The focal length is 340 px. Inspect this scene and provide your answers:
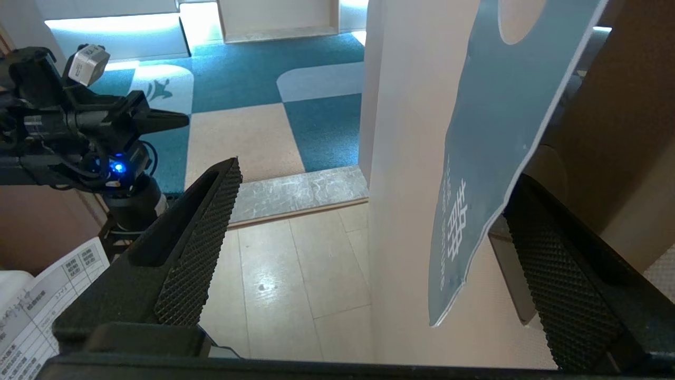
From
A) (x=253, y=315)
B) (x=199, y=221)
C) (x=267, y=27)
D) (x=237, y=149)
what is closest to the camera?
(x=199, y=221)

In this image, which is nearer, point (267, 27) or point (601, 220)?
point (601, 220)

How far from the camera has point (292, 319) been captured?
41.44 inches

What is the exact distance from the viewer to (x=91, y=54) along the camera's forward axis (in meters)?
0.426

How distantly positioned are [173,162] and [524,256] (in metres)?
1.774

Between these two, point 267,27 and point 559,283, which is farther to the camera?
point 267,27

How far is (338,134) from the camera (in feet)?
5.925

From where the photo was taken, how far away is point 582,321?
78 mm

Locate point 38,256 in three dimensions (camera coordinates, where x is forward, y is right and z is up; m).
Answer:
(1.077, -0.952, -0.210)

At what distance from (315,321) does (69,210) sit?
31.87 inches

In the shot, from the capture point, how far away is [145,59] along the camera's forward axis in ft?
8.544

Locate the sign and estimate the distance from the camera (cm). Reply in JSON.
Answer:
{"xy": [496, 148], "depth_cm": 9.4}

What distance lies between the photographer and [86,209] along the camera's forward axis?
102.7 cm

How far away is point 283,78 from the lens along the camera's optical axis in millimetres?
2342

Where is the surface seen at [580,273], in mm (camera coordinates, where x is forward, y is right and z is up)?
(80, 58, -20)

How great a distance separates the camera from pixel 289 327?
1.033 meters

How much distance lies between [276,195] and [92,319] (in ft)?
4.562

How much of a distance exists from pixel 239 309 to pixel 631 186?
44.27 inches
